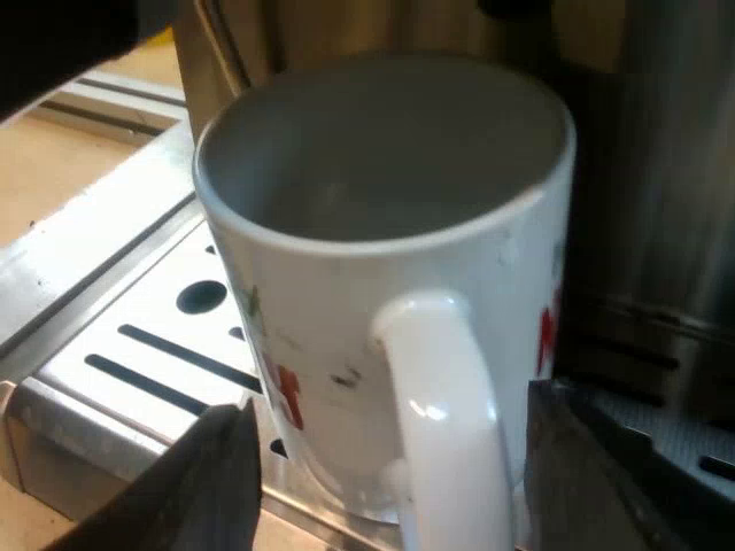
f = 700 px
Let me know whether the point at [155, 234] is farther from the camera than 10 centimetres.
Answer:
Yes
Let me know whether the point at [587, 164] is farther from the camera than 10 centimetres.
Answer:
Yes
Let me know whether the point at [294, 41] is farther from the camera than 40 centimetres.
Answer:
No
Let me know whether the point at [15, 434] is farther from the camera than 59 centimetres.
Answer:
No
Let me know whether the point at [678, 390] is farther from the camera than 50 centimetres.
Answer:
No
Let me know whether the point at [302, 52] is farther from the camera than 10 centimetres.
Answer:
Yes
